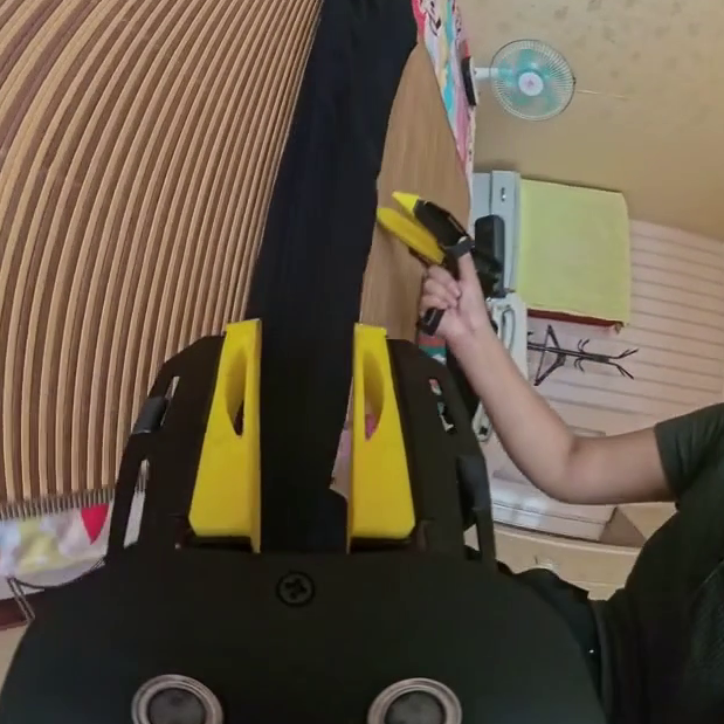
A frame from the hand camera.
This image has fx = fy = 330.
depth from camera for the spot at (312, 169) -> 227 millimetres
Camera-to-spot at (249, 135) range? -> 165 millimetres
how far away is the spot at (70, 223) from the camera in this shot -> 87 millimetres
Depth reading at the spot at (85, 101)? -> 73 millimetres
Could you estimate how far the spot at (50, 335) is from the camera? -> 90 millimetres
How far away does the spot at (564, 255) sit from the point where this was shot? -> 1917 millimetres
